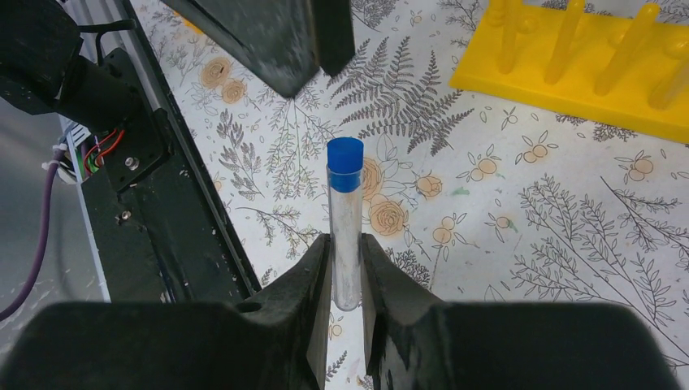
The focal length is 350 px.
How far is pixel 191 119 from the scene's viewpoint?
0.37 meters

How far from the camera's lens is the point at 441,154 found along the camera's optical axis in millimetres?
269

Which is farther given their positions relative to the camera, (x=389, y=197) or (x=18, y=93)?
(x=18, y=93)

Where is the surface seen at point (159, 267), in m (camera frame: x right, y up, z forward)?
(-0.169, -0.062, 0.314)

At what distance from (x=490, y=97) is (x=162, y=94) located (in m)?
0.34

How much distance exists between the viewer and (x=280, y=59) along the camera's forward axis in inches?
3.38

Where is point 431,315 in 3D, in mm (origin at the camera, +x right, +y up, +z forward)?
(9, -13, 40)

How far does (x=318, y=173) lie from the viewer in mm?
298

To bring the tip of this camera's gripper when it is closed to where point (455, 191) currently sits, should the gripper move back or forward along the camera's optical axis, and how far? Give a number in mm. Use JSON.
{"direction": "forward", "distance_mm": 108}

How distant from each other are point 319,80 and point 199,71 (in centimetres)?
15.3

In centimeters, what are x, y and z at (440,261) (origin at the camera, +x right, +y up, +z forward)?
(6.5, -4.3, 24.5)

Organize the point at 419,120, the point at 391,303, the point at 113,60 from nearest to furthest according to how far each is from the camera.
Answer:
the point at 391,303 < the point at 419,120 < the point at 113,60

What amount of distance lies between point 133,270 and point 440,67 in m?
0.33

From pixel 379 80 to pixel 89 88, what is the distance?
28.1 centimetres

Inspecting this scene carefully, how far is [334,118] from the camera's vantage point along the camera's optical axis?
310 millimetres

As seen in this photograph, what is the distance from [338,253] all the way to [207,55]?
1.124 ft

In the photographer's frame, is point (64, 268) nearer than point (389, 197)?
No

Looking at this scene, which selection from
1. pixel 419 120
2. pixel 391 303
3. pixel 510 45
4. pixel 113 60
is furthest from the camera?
pixel 113 60

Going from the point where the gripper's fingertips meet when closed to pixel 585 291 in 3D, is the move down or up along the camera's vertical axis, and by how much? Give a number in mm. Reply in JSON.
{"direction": "down", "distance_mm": 38}

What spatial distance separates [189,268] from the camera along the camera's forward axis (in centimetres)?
30.8

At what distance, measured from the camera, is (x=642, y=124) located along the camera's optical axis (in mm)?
225

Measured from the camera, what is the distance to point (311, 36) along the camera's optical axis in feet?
0.27

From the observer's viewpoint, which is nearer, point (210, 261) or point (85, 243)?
point (210, 261)

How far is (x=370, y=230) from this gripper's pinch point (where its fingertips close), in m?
0.12

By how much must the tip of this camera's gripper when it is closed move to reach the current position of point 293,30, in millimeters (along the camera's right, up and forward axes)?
(-12, 58, -68)

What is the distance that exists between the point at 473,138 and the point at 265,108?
194 millimetres

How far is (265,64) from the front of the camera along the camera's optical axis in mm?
87
